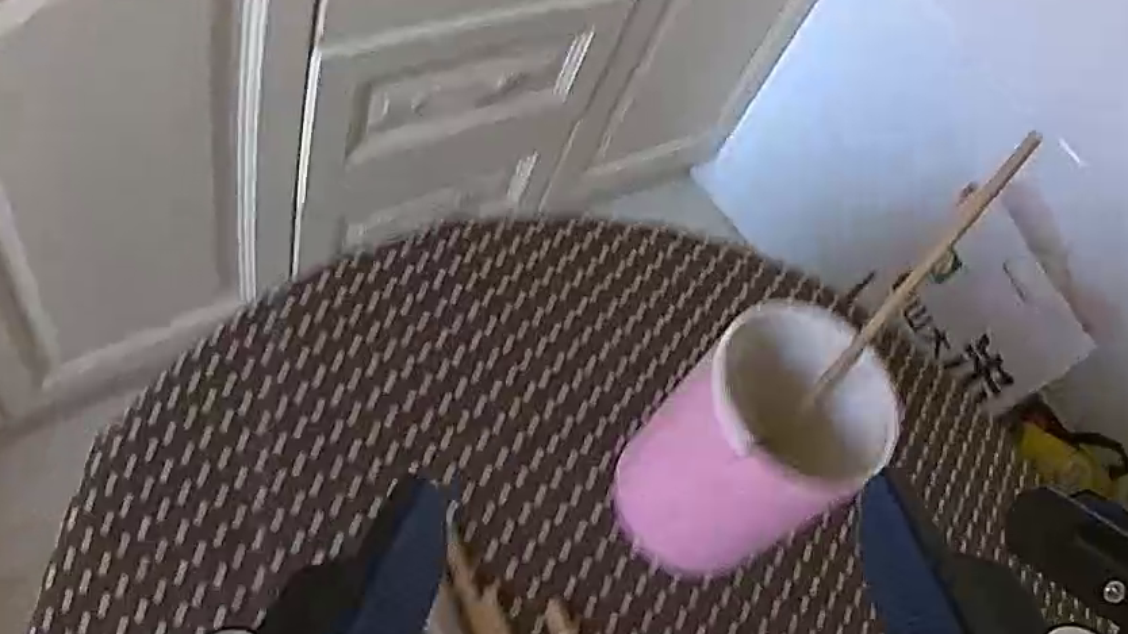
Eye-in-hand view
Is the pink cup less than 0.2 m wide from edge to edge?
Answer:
yes
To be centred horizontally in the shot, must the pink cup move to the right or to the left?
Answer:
left
